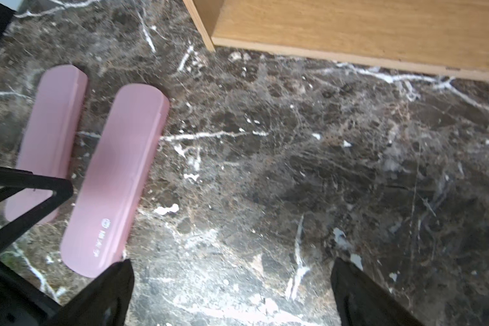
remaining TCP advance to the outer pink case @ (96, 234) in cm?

11.3 centimeters

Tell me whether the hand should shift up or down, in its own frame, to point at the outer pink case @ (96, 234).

down

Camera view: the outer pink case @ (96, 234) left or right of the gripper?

left

